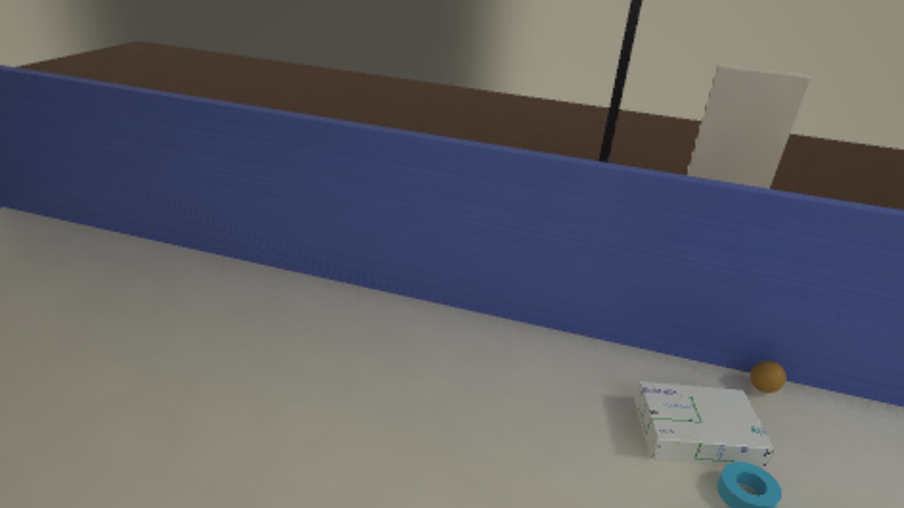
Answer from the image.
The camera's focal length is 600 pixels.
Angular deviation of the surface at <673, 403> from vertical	90°
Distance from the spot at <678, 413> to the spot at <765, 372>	164 millimeters
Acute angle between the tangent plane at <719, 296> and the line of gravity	0°
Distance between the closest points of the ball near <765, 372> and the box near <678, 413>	49 millimeters
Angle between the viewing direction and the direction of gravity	62°
